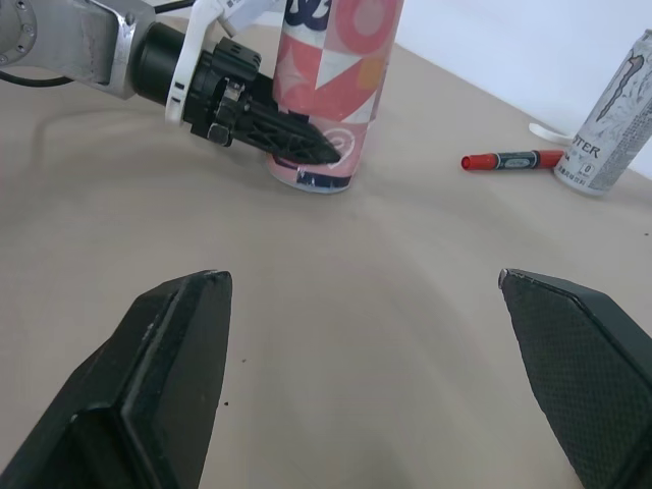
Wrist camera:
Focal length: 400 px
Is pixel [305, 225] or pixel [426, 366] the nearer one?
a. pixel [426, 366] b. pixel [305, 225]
a.
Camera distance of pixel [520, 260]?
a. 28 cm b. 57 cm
a.
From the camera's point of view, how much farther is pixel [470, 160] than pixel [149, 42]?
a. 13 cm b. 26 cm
a.
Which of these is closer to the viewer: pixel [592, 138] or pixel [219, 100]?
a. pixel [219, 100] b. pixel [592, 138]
a.
